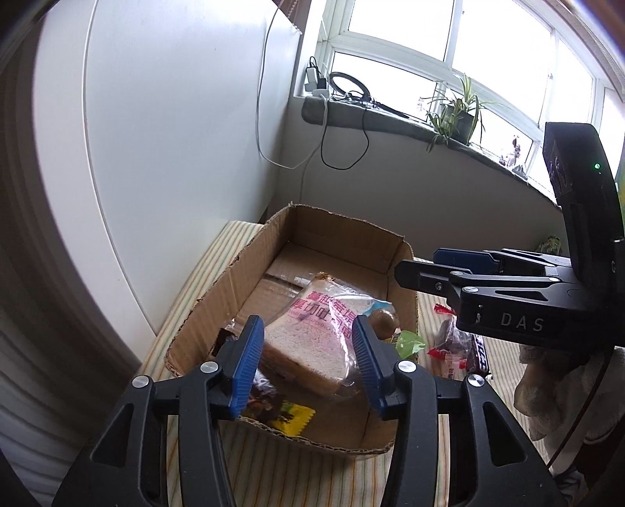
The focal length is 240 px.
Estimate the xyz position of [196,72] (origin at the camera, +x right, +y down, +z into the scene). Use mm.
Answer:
(-109, -183, 162)

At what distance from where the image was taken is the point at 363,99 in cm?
103.8

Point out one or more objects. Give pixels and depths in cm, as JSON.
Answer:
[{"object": "bread packet", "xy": [313, 332], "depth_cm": 19.5}]

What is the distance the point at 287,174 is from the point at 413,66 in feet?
3.527

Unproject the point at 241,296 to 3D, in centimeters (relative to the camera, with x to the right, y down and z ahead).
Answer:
(-6.9, 3.9, 24.3)

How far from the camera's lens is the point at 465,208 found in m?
0.670

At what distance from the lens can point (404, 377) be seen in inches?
2.66

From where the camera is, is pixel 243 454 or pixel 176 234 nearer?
pixel 243 454

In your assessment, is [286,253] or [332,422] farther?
[286,253]

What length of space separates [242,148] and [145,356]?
33.7 centimetres

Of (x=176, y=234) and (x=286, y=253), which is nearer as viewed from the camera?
(x=176, y=234)

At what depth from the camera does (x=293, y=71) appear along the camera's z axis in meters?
0.509

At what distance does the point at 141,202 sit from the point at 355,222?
0.813 ft

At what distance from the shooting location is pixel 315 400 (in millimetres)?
179

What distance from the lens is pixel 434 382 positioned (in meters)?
0.063

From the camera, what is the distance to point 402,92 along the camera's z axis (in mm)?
1055

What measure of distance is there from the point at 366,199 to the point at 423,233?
0.234m

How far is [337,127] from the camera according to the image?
0.599 meters
